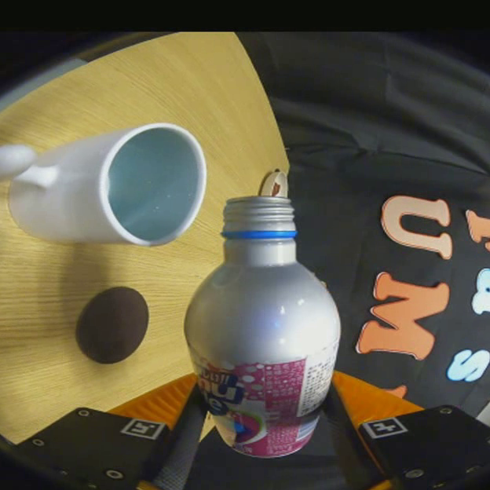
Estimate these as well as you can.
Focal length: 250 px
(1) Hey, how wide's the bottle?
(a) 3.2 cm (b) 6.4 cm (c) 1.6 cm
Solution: (b) 6.4 cm
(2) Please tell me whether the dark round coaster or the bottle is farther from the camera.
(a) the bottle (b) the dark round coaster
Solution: (b) the dark round coaster
